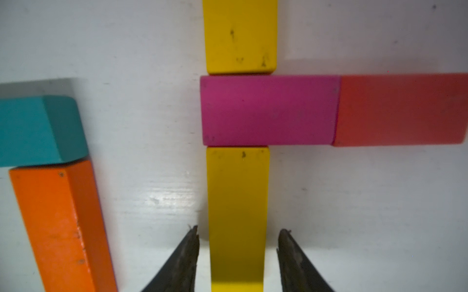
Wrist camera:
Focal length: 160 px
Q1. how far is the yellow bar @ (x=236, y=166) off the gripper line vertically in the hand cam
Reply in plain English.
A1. That's 1.7 inches up, gripper frame.

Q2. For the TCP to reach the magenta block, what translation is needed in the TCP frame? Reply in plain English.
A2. Should be 0.3 inches to the right, 2.7 inches up and 0.4 inches forward.

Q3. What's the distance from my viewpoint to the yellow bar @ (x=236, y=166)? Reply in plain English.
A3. Roughly 3.1 inches.

